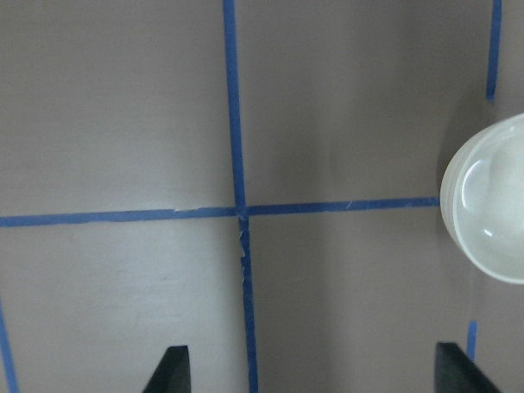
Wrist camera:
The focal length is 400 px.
The horizontal offset in the image from the tool tip to the bowl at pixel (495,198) is 20 centimetres right.
From where the picture was taken, the bowl is about 40 centimetres away.
Judging by the wrist camera, the tool tip reaches alignment with the bowl by moving up.
